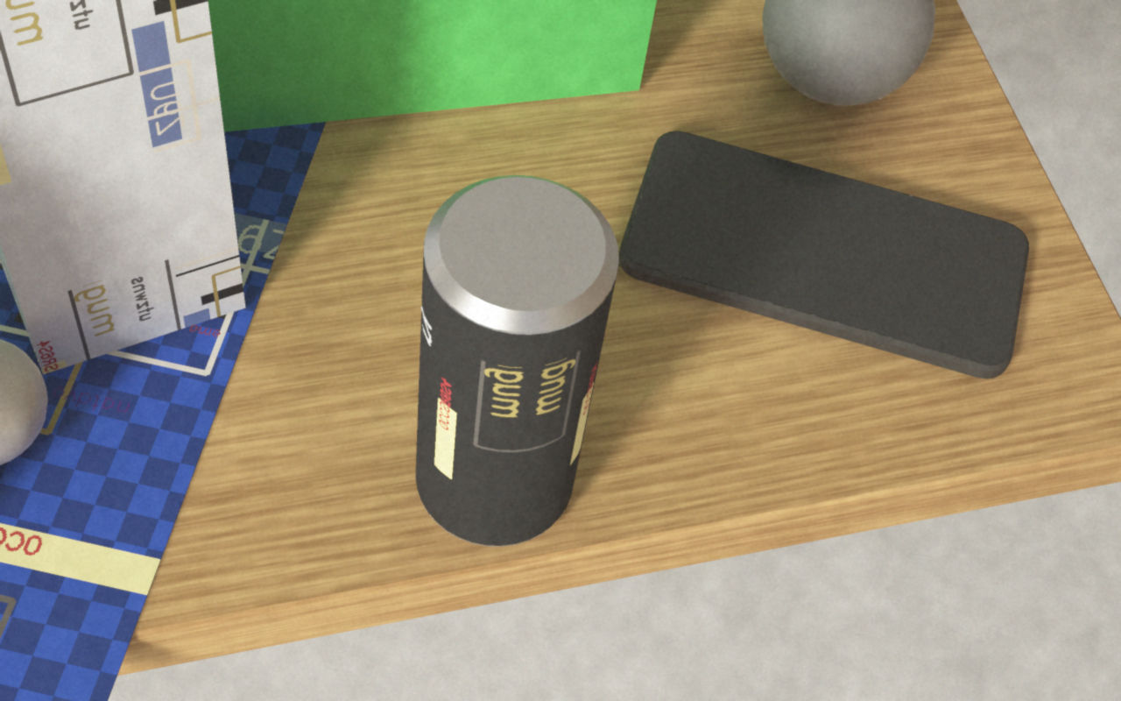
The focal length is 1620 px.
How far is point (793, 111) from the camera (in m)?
0.653
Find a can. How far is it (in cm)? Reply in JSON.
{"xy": [509, 354], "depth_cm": 43.4}
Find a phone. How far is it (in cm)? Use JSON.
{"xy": [828, 253], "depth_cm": 60.5}
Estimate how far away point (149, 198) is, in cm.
50.6
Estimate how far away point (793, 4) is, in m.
0.615
